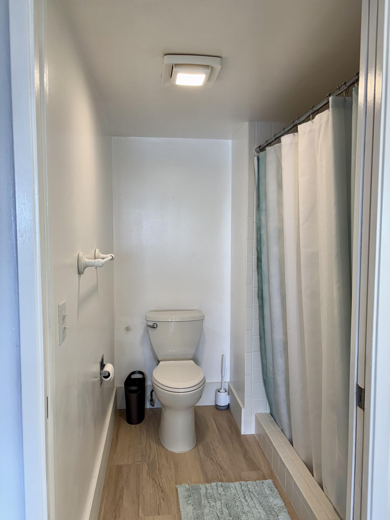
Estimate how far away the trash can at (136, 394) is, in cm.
292.0
